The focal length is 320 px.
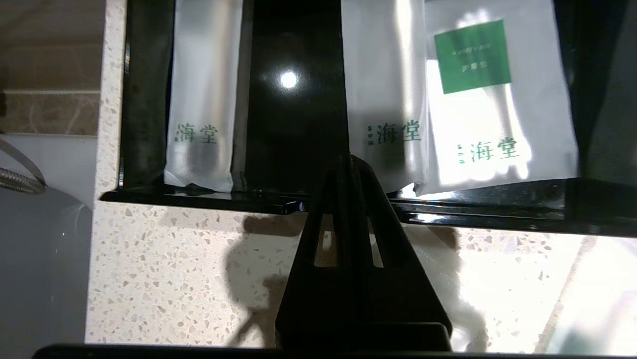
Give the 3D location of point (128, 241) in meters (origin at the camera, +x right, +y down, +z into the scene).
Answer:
(-0.118, 0.037, 0.200)

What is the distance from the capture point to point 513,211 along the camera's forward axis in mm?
152

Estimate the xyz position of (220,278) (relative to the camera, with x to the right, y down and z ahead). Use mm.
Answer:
(-57, 56, 188)

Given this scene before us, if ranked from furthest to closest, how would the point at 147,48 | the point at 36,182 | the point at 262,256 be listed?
the point at 36,182, the point at 262,256, the point at 147,48

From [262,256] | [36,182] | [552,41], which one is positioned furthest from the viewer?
[36,182]

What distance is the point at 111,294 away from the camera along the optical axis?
7.95 inches

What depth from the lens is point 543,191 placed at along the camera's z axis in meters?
0.149

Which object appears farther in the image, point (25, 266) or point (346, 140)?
point (25, 266)

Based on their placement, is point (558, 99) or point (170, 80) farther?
point (170, 80)

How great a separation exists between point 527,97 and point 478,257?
0.079 m

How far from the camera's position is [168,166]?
162 millimetres

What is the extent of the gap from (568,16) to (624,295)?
128 mm

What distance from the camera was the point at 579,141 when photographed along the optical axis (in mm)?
140

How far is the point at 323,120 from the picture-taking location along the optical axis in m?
0.171

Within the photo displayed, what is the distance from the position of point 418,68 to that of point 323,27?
0.189 ft

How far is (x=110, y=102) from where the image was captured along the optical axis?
20.4 centimetres

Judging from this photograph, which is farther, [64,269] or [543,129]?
[64,269]

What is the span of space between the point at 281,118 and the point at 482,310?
0.143m

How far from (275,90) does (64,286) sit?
579mm

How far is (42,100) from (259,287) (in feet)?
1.938

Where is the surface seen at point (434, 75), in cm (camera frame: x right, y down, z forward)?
(5.3, -4.9, 14.8)

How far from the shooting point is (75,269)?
1.708 feet

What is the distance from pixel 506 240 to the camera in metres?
0.161
